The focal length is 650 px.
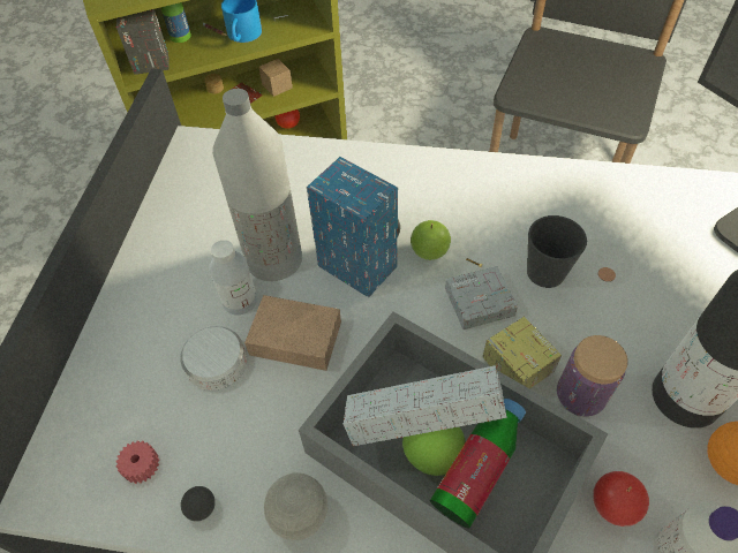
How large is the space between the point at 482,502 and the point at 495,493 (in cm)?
7.7

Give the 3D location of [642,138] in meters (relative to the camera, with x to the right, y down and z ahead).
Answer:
(0.753, -0.379, 1.787)

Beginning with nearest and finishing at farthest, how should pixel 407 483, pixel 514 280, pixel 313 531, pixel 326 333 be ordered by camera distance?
pixel 313 531 → pixel 407 483 → pixel 326 333 → pixel 514 280

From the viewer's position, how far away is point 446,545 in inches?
28.78

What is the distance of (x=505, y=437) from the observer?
735 millimetres

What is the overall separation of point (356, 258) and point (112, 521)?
44.9 centimetres

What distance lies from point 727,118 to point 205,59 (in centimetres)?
199.1

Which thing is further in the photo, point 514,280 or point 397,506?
point 514,280

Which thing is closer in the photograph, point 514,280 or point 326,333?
point 326,333

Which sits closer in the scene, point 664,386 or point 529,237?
point 664,386

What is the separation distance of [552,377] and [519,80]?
1.293 m

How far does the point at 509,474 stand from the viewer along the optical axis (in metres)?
0.800

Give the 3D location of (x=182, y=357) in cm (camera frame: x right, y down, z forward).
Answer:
(-25.0, 10.9, 87.1)

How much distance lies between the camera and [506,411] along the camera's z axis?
76.1 centimetres

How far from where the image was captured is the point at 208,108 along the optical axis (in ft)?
5.677

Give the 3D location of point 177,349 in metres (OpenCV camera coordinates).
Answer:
(-0.271, 0.104, 0.918)

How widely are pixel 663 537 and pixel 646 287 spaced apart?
37.1cm

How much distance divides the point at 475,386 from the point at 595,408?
0.622ft

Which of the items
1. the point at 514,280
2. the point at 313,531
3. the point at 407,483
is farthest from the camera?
the point at 514,280

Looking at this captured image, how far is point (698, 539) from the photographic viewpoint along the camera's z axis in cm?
65.7

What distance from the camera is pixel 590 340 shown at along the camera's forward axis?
788 millimetres

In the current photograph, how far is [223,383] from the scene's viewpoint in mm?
865

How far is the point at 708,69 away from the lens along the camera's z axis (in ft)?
3.196
